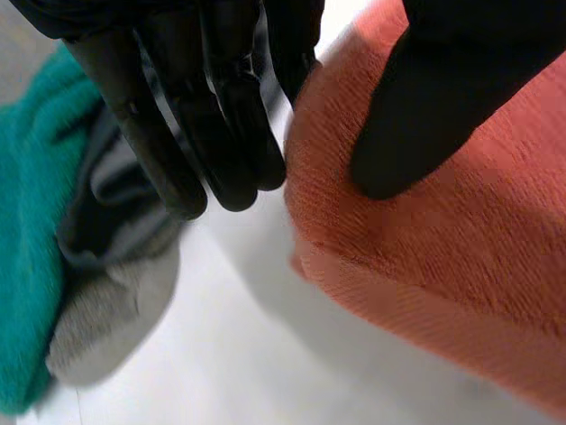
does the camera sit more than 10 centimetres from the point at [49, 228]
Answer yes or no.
yes

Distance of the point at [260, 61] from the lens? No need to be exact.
Maybe 26 centimetres.

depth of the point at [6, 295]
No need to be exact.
Its depth is about 24 centimetres.

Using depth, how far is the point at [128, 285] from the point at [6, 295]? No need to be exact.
About 9 centimetres.

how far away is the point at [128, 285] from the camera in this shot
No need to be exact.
Looks like 23 centimetres.

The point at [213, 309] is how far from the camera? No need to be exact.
Somewhere near 22 centimetres.

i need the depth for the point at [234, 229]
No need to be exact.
Approximately 23 centimetres.

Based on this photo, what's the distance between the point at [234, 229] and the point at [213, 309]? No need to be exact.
About 5 centimetres, straight-line.

